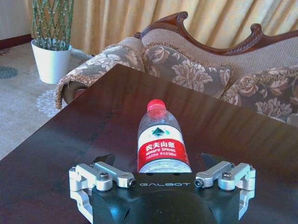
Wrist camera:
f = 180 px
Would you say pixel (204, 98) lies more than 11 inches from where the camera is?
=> yes
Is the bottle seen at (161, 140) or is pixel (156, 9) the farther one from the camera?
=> pixel (156, 9)
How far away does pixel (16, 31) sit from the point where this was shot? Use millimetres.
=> 2123 millimetres
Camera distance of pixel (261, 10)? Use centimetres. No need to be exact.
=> 171 centimetres
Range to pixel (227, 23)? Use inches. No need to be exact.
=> 73 inches
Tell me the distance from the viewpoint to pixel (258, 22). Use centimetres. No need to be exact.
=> 175 centimetres
